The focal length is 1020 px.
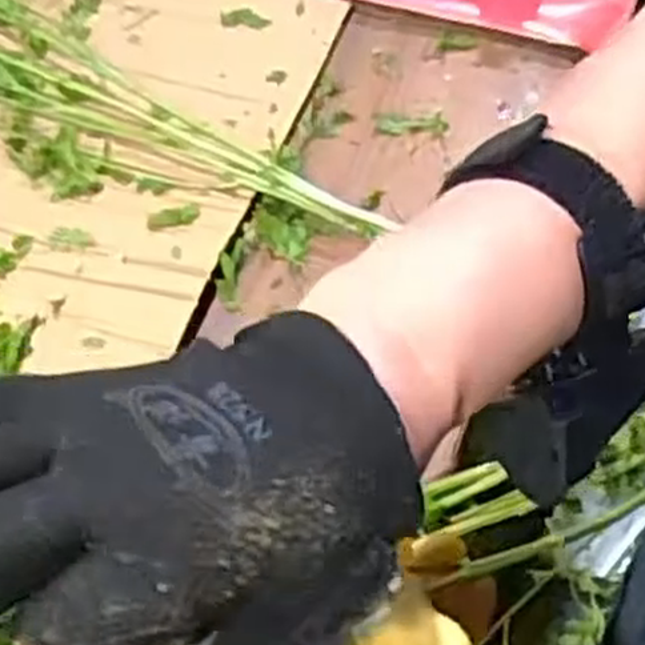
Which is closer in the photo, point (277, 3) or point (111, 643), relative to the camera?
point (111, 643)

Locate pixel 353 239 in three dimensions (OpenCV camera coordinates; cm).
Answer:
(2.2, -5.7, 69.6)

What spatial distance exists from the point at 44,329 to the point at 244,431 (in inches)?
17.82

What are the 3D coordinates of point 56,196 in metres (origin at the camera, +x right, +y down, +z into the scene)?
(-0.185, -0.088, 0.718)

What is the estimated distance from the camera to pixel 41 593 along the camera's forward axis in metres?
0.227

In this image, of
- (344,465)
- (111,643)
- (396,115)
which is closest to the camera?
(111,643)

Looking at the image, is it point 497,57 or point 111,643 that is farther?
point 497,57

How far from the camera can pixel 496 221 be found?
0.960 feet

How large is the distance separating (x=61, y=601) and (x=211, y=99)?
23.77 inches

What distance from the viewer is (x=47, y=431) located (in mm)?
238

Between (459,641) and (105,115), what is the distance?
0.554 meters

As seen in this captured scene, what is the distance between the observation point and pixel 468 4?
81.8 centimetres

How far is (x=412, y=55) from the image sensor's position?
800 millimetres

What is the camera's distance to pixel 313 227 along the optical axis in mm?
699

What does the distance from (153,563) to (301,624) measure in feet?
0.151

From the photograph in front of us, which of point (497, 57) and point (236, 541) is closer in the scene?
point (236, 541)

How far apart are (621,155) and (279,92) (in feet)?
1.663

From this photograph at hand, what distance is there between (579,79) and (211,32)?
1.813ft

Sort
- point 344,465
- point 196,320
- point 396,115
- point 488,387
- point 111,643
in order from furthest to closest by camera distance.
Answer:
point 396,115
point 196,320
point 488,387
point 344,465
point 111,643

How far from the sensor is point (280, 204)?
0.707 meters

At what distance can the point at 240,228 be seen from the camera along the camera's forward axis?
696 mm

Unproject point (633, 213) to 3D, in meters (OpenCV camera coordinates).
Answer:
(0.092, -0.032, 0.297)

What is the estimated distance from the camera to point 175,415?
0.787ft
